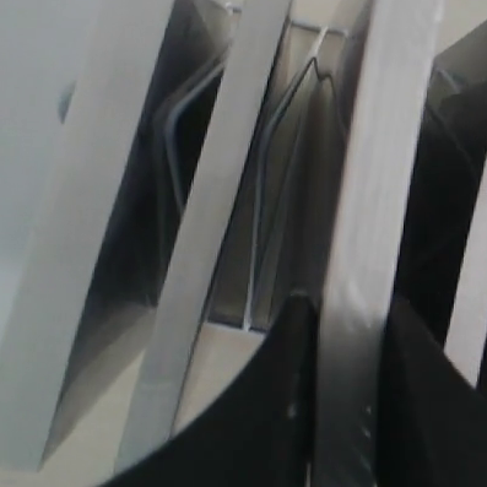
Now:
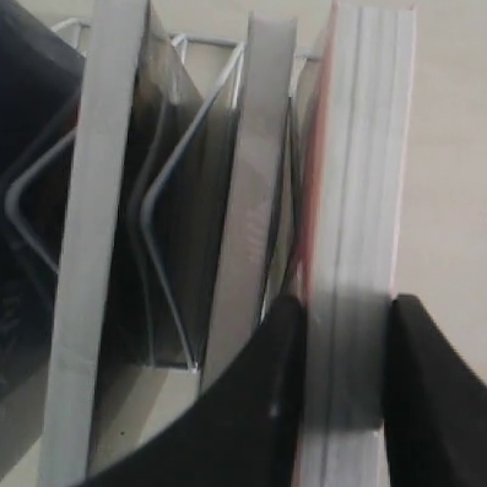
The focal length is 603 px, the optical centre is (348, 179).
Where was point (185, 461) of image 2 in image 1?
on the gripper
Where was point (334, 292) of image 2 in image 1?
moved
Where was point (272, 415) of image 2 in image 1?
on the gripper
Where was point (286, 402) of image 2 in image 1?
on the gripper
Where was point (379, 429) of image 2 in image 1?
on the gripper
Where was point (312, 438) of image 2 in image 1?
on the gripper
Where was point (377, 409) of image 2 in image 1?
on the gripper
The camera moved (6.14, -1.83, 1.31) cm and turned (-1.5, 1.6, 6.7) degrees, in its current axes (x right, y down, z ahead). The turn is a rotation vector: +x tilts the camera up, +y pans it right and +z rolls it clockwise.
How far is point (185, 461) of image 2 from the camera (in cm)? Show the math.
Same point in image 1: it moves with the camera, so can't triangulate
Depth ≈ 6.5 cm
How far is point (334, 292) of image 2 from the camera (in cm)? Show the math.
Same point in image 1: it moved, so can't triangulate
Depth ≈ 10.6 cm
